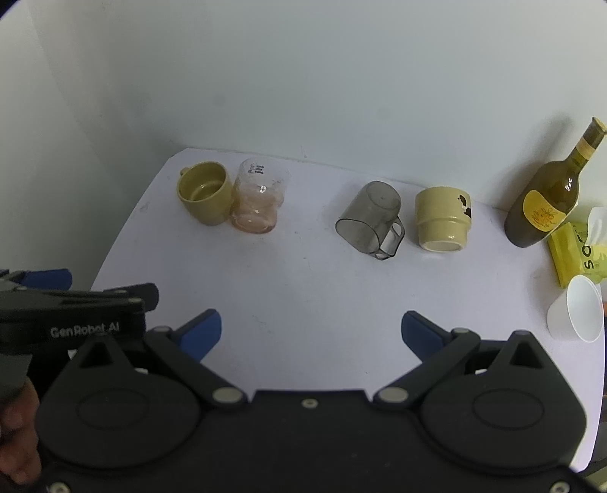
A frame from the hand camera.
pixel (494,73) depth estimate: 9.9 in
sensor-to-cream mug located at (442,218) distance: 13.9 in
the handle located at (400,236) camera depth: 16.0 in
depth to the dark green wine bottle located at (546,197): 11.9 in
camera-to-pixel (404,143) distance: 15.8 in
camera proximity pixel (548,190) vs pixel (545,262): Pixel (548,190)
